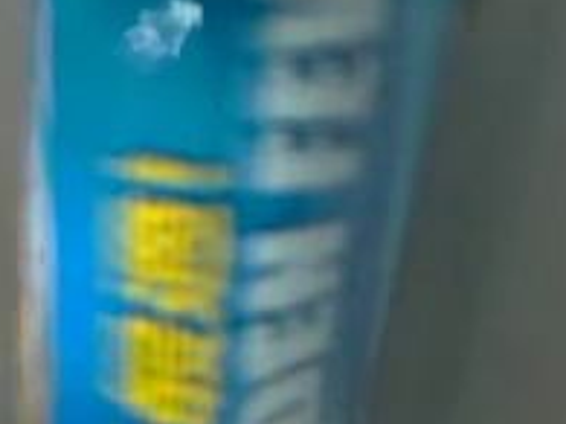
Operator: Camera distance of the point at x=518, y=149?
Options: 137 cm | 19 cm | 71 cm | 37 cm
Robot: 19 cm
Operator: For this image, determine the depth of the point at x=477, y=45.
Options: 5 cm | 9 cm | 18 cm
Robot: 18 cm
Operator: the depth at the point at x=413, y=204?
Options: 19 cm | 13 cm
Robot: 19 cm
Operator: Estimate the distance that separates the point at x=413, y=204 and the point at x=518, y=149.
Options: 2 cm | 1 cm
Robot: 2 cm
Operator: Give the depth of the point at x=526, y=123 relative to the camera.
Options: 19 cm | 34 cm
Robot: 19 cm
